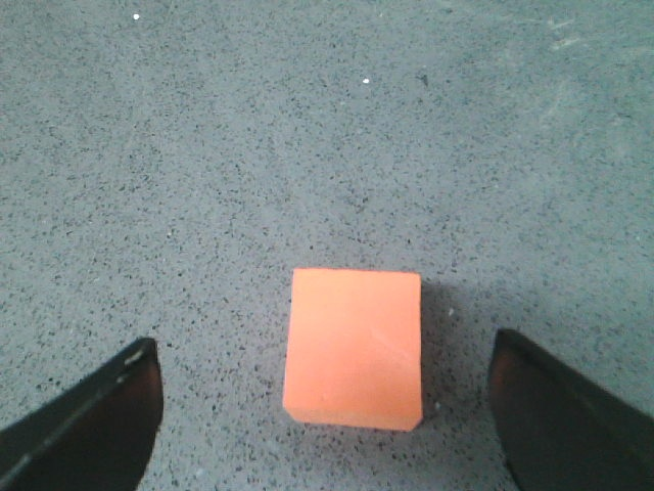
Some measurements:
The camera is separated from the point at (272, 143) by 34.6 centimeters.
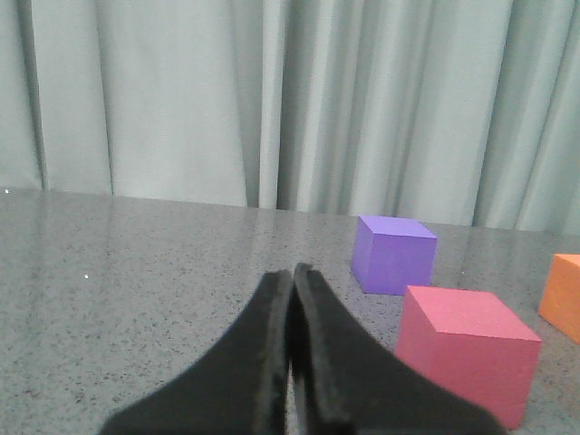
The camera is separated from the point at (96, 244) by 46.6 centimeters.
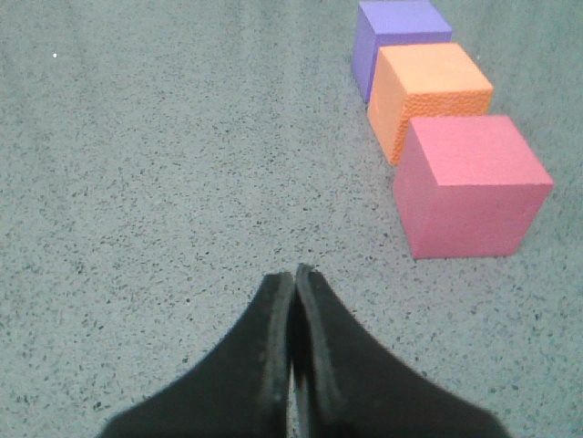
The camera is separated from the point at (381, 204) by 29.3 centimeters.
